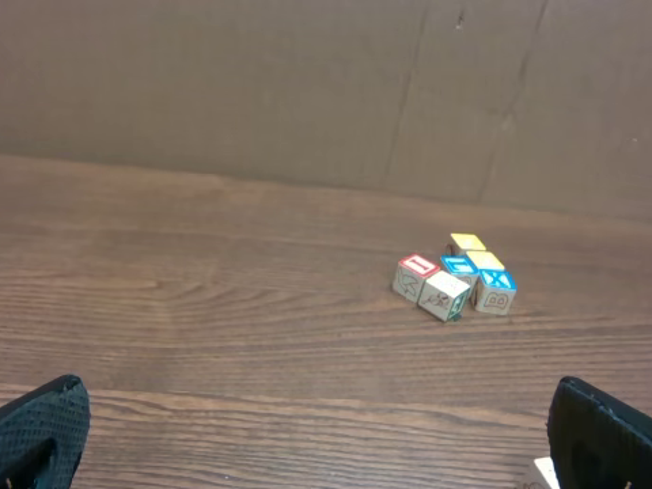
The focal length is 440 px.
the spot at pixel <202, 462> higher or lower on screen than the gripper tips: lower
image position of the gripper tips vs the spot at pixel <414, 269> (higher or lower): lower
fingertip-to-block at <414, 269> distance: 32.4 cm
